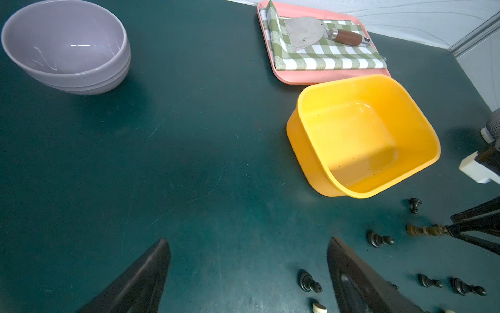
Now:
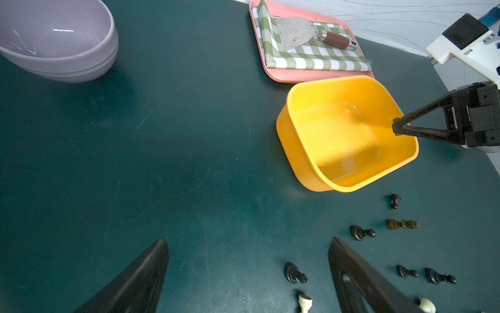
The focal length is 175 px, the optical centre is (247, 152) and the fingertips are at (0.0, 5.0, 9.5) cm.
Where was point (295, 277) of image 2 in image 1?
[309, 285]
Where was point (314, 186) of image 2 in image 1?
[327, 191]
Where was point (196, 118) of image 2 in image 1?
[206, 124]
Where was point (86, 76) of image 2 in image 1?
[102, 88]
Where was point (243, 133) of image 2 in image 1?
[253, 138]
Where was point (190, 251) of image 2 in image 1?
[203, 258]
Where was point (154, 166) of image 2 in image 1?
[166, 173]
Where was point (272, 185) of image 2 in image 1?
[283, 190]
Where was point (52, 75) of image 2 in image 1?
[72, 89]
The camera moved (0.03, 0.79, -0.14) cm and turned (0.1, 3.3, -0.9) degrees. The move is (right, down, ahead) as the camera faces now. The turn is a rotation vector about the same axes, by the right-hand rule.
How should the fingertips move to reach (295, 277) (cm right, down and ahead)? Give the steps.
Same point in image 1: (309, 285)
Lens distortion: small
Corrected for the turn = (309, 285) rotated by (-0.1, -3.3, 0.9) degrees = (296, 284)
Parallax in y = 284 - 277 = 7 px, too small to triangulate
Depth ~ 21.8 cm
Right of the camera ~ 6.0 cm
Down from the camera ~ 14.5 cm
From the fingertips = (right, down, depth) - fingertips = (6.0, 14.5, 21.8) - (0.0, 5.0, 9.5) = (6.0, 9.5, 12.3) cm
If I closed now, would that point be between the fingertips? no
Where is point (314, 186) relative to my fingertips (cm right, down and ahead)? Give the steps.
Same point in image 1: (327, 191)
Lens distortion: small
Corrected for the turn = (327, 191) rotated by (-0.1, -3.3, 0.9) degrees = (315, 192)
Parallax in y = 192 - 186 = 6 px, too small to triangulate
Depth ~ 24.9 cm
Right of the camera ~ 9.6 cm
Down from the camera ~ 4.5 cm
From the fingertips = (right, down, depth) - fingertips = (9.6, 4.5, 24.9) - (0.0, 5.0, 9.5) = (9.6, -0.5, 15.4) cm
If I closed now, would that point be between the fingertips? no
